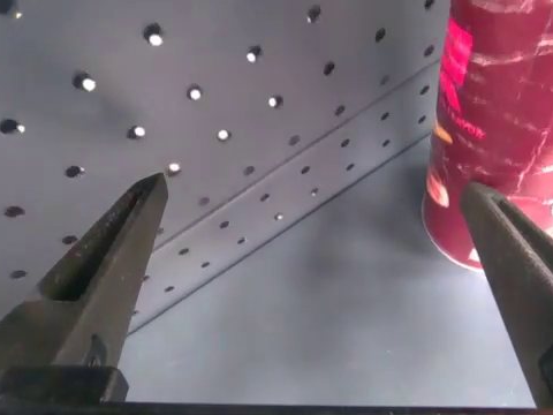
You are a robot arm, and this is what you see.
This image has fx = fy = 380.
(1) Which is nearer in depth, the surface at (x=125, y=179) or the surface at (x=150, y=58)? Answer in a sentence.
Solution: Weighing the surface at (x=125, y=179) against the surface at (x=150, y=58) for camera distance, the nearer is the surface at (x=150, y=58).
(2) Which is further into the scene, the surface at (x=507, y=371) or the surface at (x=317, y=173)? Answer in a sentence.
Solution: Of the surface at (x=507, y=371) and the surface at (x=317, y=173), the one sitting further away is the surface at (x=317, y=173).
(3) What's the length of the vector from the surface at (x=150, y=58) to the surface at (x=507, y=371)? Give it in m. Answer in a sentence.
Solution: The distance separating the surface at (x=150, y=58) and the surface at (x=507, y=371) is roughly 0.191 m.
